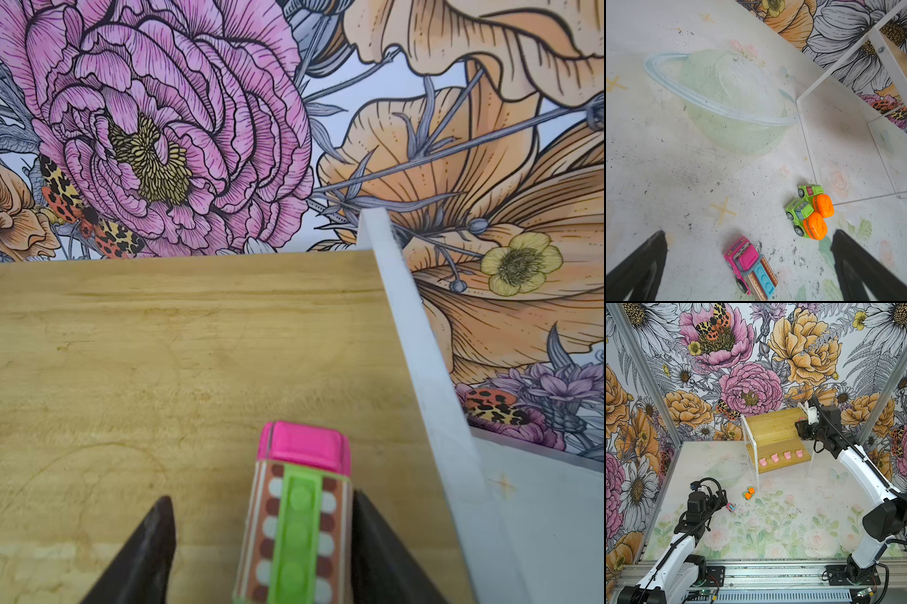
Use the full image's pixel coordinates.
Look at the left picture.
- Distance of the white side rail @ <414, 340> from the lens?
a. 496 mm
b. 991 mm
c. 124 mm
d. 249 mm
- c.
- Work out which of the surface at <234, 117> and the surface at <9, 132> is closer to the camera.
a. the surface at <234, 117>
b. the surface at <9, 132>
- a.
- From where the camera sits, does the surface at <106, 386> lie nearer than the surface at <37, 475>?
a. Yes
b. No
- b.
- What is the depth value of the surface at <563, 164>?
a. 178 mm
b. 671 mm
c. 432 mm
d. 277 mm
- d.
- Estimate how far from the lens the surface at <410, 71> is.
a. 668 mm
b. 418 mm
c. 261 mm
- c.
